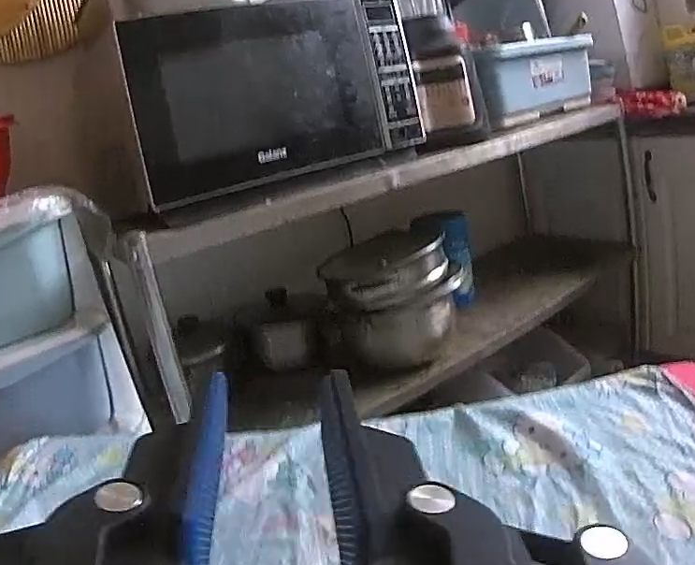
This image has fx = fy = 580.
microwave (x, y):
259,100
